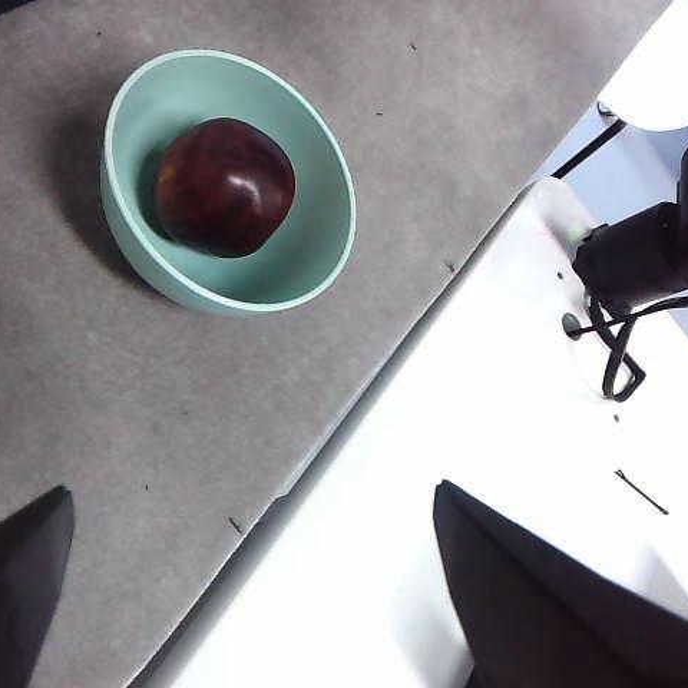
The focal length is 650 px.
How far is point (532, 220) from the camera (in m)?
0.465
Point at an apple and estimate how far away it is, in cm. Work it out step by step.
Pixel: (224, 179)
Opposite edges: (159, 165), (288, 208)
Apparent size = sqrt((288 - 159)**2 + (208 - 165)**2) = 136 px
Actual size ~ 6.1 cm
Distance from the camera = focal length * actual size / apparent size = 650 * 6.1 / 136 = 29.2 cm
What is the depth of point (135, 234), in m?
0.254
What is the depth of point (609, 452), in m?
0.441
